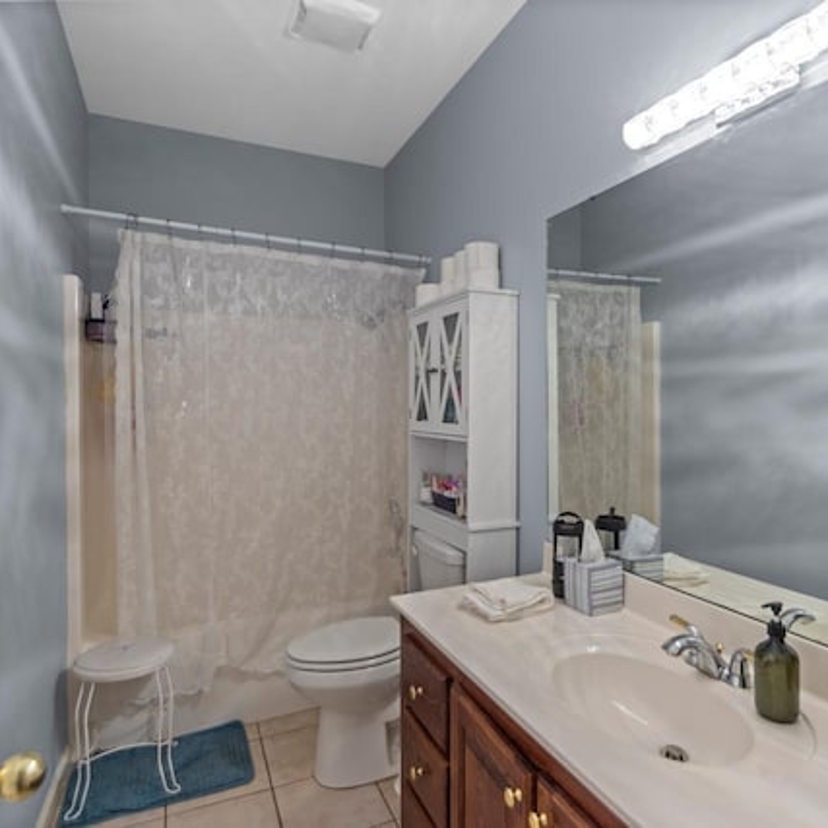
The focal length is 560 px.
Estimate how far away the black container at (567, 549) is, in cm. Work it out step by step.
Edge pixels: (563, 511), (563, 598)
Real size ≈ 24.0 cm
Apparent size = 598 - 511 = 87 px
Depth = focal length · real size / apparent size = 560 · 24.0 / 87 = 154.5 cm
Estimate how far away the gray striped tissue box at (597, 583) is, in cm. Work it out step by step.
Edge pixels: (563, 586), (624, 586)
Real size ≈ 15.6 cm
Apparent size = 624 - 563 = 61 px
Depth = focal length · real size / apparent size = 560 · 15.6 / 61 = 143.2 cm
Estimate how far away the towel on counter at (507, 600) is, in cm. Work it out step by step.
Edge pixels: (463, 606), (552, 592)
Real size ≈ 22.8 cm
Apparent size = √((552 - 463)² + (606 - 592)²) = 90 px
Depth = focal length · real size / apparent size = 560 · 22.8 / 90 = 141.9 cm
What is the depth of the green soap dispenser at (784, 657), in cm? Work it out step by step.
Edge pixels: (789, 607), (771, 722)
Real size ≈ 19.1 cm
Apparent size = √((789 - 771)² + (722 - 607)²) = 116 px
Depth = focal length · real size / apparent size = 560 · 19.1 / 116 = 92.2 cm
